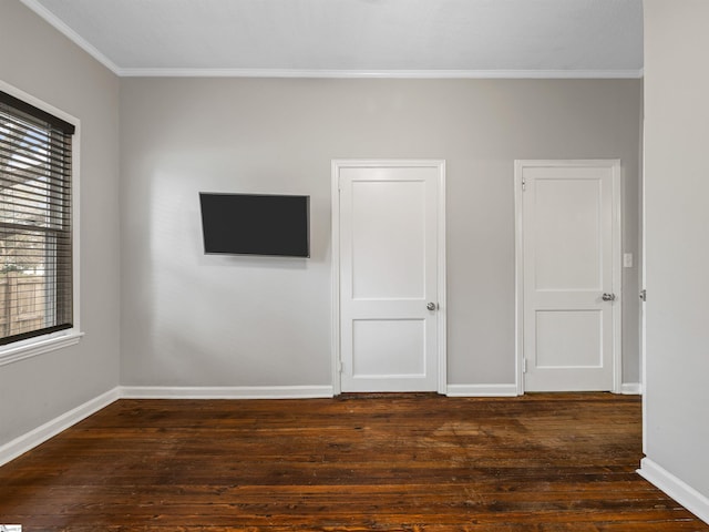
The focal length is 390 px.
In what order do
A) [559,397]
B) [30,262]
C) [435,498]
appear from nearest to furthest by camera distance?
[435,498] → [30,262] → [559,397]

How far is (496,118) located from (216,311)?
3.00m

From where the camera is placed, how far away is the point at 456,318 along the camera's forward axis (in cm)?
348

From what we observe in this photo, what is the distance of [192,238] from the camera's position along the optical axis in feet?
11.3

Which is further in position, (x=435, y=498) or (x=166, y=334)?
(x=166, y=334)

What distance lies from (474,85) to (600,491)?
3115mm

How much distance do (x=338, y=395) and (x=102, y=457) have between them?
1.76 meters

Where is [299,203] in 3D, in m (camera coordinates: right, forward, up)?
(-0.45, 3.25, 0.52)

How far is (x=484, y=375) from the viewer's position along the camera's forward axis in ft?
11.4

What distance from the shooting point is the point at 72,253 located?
2.92 meters

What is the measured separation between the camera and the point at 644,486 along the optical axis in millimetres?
2107

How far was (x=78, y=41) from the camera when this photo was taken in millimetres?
2932

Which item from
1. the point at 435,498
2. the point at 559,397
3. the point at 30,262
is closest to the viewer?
the point at 435,498

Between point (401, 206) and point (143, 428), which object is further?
point (401, 206)

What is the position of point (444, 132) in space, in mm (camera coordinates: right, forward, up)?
(797, 3467, 1178)

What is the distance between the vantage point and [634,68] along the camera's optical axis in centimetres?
339

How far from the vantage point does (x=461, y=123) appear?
3.47 meters

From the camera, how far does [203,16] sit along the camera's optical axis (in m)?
2.65

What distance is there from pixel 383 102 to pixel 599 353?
2936 mm

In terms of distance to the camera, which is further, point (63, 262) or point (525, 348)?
point (525, 348)

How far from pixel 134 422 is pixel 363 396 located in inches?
71.0

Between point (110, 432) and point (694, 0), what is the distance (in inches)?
168

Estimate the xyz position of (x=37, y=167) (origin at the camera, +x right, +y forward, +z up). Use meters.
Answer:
(-2.11, 2.62, 0.65)
